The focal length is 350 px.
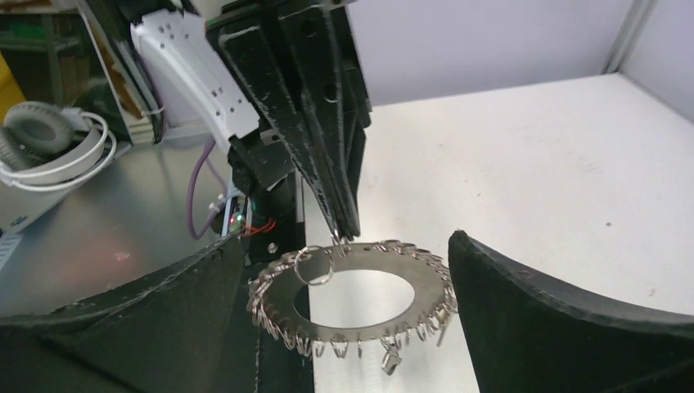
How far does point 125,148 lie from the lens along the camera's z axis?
686mm

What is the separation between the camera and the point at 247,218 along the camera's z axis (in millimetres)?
546

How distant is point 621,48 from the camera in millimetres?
739

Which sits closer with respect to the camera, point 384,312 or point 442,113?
point 384,312

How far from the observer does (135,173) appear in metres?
0.664

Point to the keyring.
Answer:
(430, 286)

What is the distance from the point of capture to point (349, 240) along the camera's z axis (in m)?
0.215

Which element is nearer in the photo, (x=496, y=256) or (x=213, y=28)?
(x=496, y=256)

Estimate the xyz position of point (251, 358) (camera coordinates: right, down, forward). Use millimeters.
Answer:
(-110, 182, 403)

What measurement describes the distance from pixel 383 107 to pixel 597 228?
0.440 meters

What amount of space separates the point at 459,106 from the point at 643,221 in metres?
0.373

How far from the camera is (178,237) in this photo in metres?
0.542

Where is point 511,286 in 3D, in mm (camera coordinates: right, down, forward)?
(43, 23, 92)

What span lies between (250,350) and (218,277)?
0.334 meters

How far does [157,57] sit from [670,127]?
82.6 centimetres

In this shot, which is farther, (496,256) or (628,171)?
(628,171)

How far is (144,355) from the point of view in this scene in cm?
7.7

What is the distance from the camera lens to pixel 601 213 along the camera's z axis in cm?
50.1
